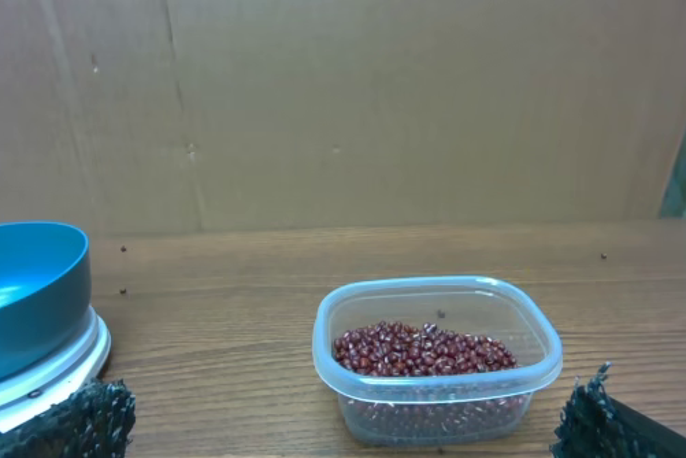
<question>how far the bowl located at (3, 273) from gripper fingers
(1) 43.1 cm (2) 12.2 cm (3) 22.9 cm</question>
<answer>(1)</answer>
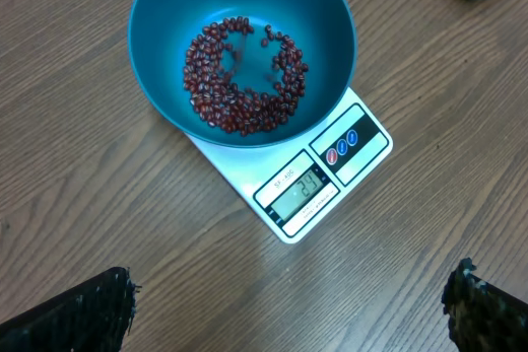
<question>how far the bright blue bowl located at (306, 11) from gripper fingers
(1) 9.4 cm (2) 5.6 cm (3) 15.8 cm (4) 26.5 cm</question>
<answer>(4)</answer>
